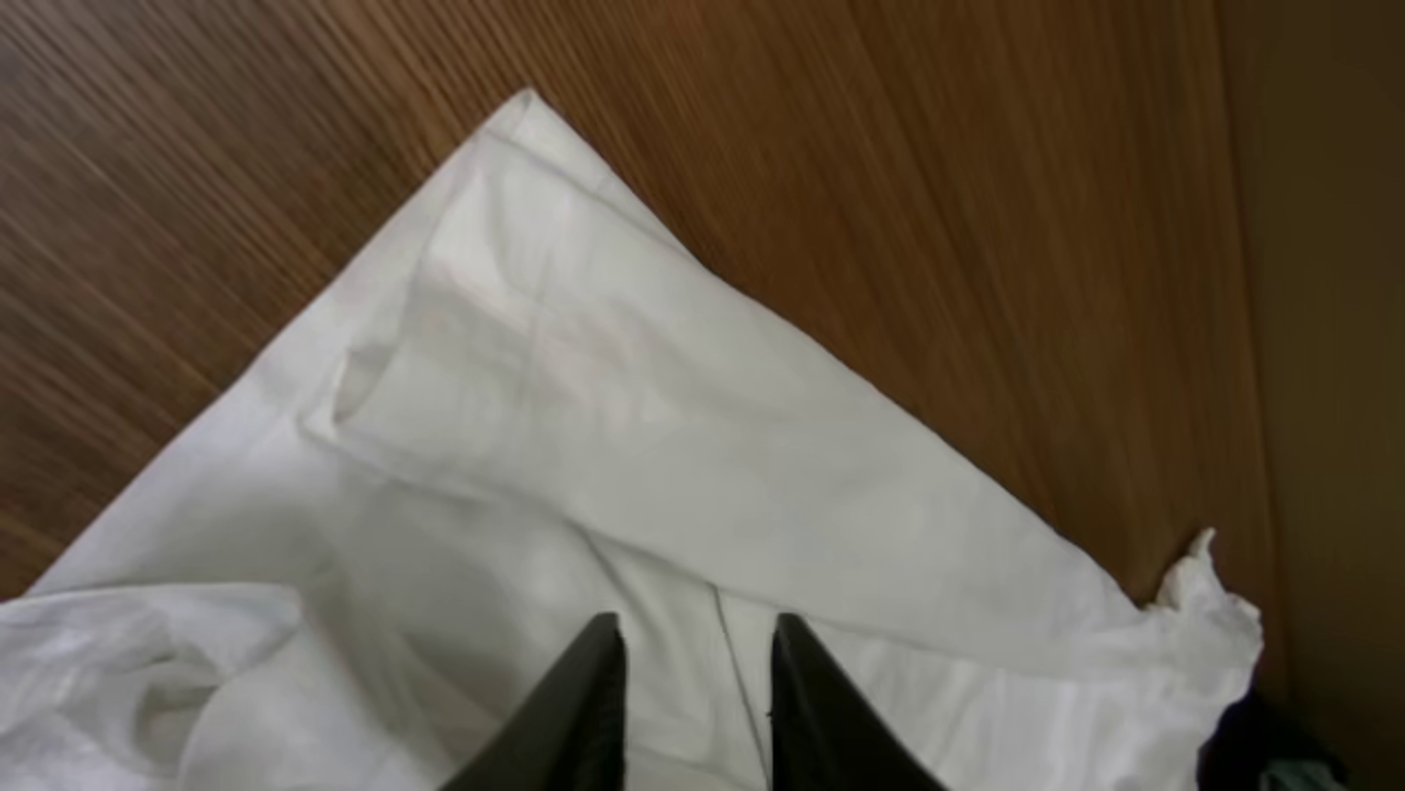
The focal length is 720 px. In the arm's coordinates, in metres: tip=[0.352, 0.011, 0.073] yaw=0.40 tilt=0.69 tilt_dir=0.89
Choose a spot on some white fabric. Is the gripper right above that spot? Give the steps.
White fabric: at (534, 440)
Where the gripper would land: (479, 494)
Gap right in the image ≈ 0.013 m
Gap up in the image ≈ 0.012 m
Image right, in the arm's axes = (cos(yaw), sin(yaw)) = (cos(0.40), sin(0.40)) = (0.921, 0.389)
Image up, in the arm's axes = (-sin(yaw), cos(yaw)) = (-0.389, 0.921)
Move = gap right · image right + gap up · image up = 0.013 · (0.921, 0.389) + 0.012 · (-0.389, 0.921) = (0.007, 0.016) m
Target = tip + move = (0.352, 0.011) + (0.007, 0.016) = (0.359, 0.027) m
Distance to move = √(0.007² + 0.016²) = 0.017 m
Lined up (within 0.02 m)? 0.017 < 0.02, so yes
